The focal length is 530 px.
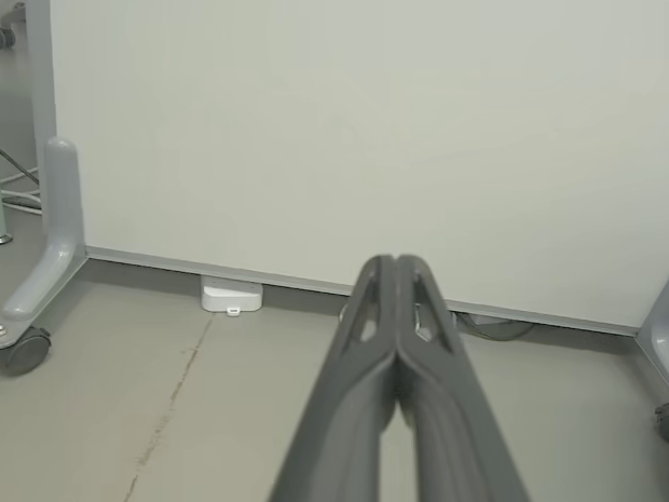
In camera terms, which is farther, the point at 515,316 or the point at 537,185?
the point at 515,316

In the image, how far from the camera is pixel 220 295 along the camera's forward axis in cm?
87.3

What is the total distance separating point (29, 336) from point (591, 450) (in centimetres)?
78.3

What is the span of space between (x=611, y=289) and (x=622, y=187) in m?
0.192

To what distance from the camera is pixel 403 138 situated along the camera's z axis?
717 millimetres

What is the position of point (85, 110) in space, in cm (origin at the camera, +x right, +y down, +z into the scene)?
(-32.4, -18.6, 73.4)

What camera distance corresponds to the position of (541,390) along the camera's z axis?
32.44 inches

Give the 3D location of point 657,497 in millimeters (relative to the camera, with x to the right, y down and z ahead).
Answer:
(446, 344, 678)

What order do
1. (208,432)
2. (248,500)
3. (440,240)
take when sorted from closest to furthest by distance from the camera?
(248,500) → (208,432) → (440,240)

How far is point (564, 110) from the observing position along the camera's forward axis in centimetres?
67.8

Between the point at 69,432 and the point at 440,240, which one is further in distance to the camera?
the point at 440,240

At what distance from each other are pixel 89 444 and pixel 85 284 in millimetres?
308

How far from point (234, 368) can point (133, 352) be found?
0.141m

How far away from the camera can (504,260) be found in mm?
812

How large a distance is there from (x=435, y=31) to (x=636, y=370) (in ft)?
2.288

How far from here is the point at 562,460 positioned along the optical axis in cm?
71.7

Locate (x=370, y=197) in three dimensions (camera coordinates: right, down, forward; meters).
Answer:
(0.054, -0.079, 0.769)

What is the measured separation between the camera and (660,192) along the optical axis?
729 millimetres

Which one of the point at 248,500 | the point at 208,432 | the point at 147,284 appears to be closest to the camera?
the point at 248,500

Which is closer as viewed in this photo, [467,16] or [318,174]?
[467,16]

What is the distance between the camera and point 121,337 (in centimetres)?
80.8

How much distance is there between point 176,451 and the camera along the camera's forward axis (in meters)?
0.661

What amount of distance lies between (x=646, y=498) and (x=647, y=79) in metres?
0.574
